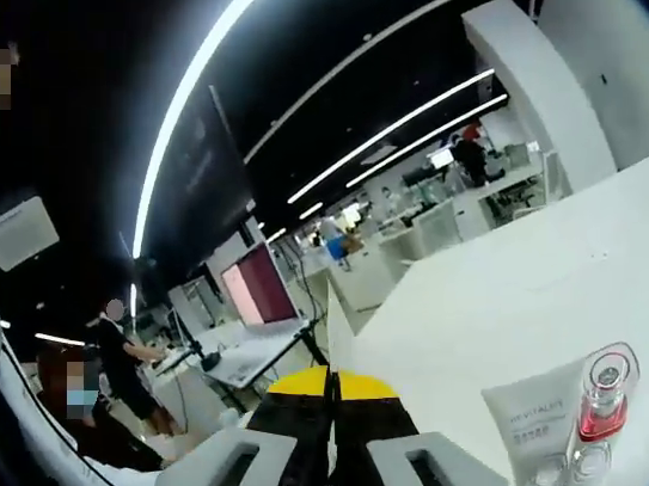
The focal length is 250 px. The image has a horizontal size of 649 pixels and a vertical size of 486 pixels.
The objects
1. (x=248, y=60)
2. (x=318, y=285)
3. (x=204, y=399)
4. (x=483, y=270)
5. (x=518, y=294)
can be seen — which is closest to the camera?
(x=518, y=294)

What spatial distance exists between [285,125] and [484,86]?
411.9cm

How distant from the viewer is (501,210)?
2703 mm

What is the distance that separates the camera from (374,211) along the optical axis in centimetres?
498.0

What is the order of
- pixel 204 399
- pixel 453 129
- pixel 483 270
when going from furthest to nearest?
pixel 453 129, pixel 204 399, pixel 483 270

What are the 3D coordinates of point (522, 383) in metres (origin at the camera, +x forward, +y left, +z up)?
(0.081, -0.098, -0.069)

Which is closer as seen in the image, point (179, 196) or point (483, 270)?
point (483, 270)

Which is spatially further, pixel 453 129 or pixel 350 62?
pixel 453 129

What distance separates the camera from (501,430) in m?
0.09

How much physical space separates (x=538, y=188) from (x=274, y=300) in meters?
3.10

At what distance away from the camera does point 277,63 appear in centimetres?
203.8

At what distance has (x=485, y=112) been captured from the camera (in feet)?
12.87

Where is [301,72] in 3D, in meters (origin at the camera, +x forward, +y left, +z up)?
(2.293, 0.260, 1.867)

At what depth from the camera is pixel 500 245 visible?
72.6cm

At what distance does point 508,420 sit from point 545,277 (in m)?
0.50

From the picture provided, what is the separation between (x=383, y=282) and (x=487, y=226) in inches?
50.09

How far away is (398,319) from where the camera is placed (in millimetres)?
685

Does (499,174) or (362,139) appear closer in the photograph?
(499,174)

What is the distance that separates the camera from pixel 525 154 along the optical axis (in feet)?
8.18

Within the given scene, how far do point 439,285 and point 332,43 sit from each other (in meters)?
2.57

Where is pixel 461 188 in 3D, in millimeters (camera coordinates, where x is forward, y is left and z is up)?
(3355, -2063, 850)

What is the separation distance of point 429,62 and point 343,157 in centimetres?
238.9

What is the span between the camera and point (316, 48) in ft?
6.61
